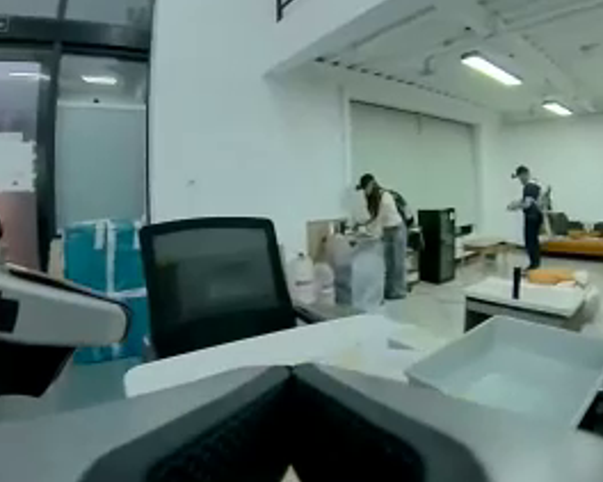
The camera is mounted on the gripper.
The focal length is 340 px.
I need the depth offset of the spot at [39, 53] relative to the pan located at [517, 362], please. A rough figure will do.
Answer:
It's 2.0 m deeper.
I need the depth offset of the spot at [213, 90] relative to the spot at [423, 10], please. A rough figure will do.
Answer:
It's 0.7 m deeper.
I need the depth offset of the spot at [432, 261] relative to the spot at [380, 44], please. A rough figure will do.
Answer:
It's 1.3 m deeper.
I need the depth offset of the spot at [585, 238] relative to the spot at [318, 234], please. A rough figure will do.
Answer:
It's 0.7 m deeper.
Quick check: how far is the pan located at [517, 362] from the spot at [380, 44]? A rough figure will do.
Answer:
Just about 3.6 m.
